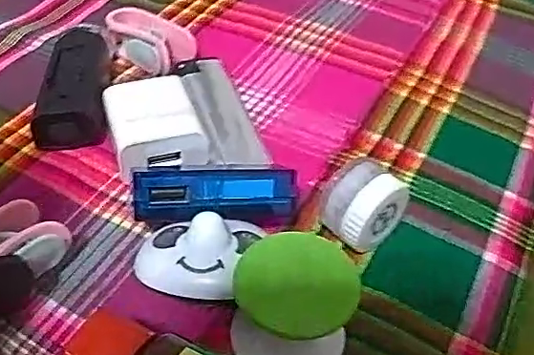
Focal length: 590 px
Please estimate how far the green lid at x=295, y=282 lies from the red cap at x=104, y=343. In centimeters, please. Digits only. 5.1
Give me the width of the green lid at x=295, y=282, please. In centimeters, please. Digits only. 3.3
